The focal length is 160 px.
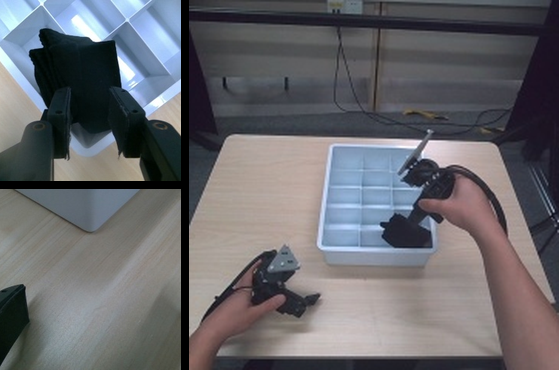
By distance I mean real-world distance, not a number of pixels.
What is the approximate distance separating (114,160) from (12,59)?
0.198 meters

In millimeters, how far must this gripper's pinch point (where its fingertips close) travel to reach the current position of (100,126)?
63

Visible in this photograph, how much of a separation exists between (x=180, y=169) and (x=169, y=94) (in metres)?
0.118

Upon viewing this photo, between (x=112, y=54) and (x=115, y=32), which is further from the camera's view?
(x=115, y=32)

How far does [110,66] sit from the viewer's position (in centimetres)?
15.9

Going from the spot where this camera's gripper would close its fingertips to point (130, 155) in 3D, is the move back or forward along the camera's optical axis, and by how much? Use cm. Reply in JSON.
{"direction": "back", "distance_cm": 3.2}

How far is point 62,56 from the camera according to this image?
14.0 centimetres

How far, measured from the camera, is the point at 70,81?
14.1 cm

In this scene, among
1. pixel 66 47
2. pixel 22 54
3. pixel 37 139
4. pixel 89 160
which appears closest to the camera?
pixel 37 139

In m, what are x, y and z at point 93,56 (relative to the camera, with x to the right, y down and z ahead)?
(0.002, -0.031, 0.151)

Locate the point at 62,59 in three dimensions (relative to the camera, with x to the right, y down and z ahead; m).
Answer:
(-0.024, -0.027, 0.141)

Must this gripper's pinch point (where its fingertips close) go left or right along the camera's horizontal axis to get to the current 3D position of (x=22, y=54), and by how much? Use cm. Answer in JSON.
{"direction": "left", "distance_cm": 8.4}

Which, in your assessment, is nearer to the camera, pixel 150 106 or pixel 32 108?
pixel 150 106

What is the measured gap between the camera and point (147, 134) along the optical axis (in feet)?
0.229

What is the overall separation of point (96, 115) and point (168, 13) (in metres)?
0.161

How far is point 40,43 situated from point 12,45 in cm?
4.4

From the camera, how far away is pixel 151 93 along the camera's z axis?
173 millimetres

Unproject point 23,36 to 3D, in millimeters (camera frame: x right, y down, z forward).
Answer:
(-86, -69, 201)

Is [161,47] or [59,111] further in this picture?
[161,47]

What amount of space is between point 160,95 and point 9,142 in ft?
0.709

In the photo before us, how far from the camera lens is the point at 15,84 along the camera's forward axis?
0.231m

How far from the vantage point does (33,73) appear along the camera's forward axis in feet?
0.605

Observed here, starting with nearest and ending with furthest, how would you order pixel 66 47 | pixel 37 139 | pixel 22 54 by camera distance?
pixel 37 139 → pixel 66 47 → pixel 22 54

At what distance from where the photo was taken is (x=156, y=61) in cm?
18.7

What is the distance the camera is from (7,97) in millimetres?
232

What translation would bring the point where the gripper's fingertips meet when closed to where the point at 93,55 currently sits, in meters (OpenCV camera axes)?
(0.004, -0.038, 0.038)
